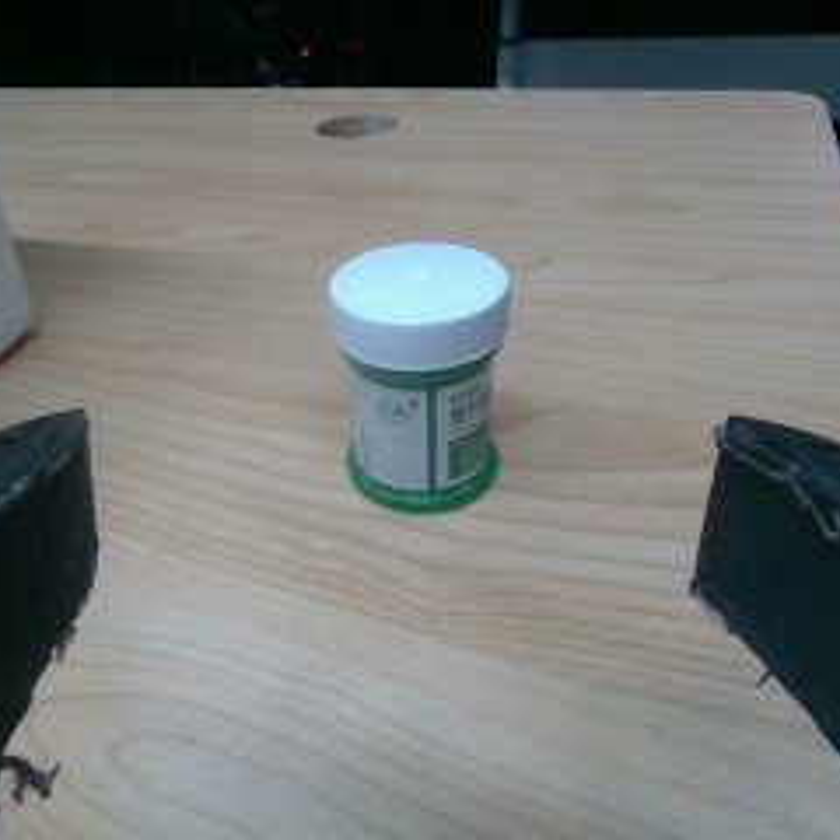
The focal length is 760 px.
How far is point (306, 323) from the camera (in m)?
0.269
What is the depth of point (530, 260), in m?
0.292
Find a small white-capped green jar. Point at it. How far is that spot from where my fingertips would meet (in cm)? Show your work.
Where the fingertips would meet: pixel (381, 463), depth ≈ 11.2 cm
Small white-capped green jar: pixel (418, 288), depth ≈ 16.7 cm
Ahead = object depth - fingertip depth = 16.7 - 11.2 = 5.5 cm
Right of the fingertips ≈ 1.2 cm
Down from the fingertips ≈ -3.5 cm
Distance = √(ahead² + right² + down²) = √(5.5² + 1.2² + (-3.5)²) = 6.6 cm
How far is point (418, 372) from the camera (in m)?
0.163
